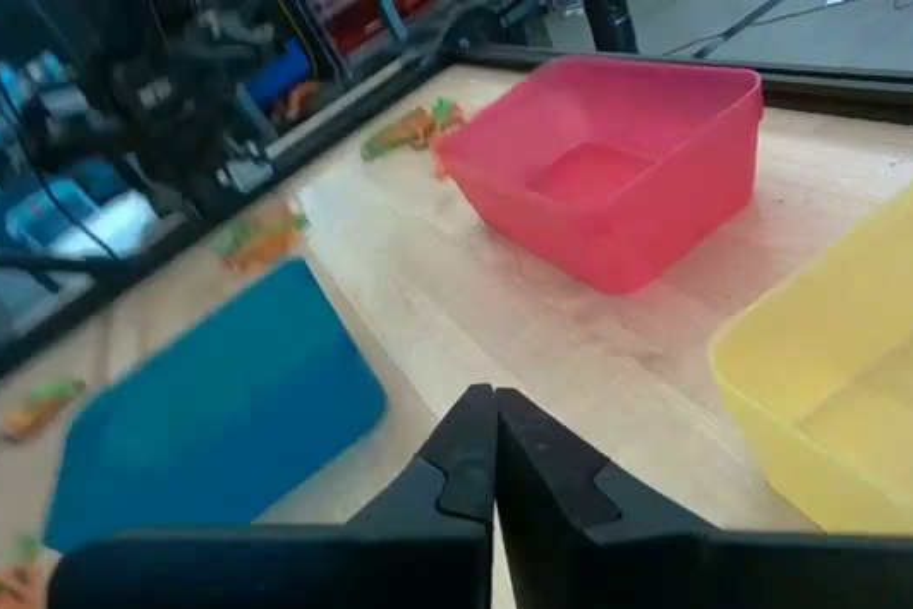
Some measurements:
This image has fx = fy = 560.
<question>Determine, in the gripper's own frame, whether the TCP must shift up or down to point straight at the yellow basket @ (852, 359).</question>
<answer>down</answer>
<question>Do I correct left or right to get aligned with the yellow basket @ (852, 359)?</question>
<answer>right</answer>
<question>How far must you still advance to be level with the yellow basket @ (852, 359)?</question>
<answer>roughly 0.100 m</answer>
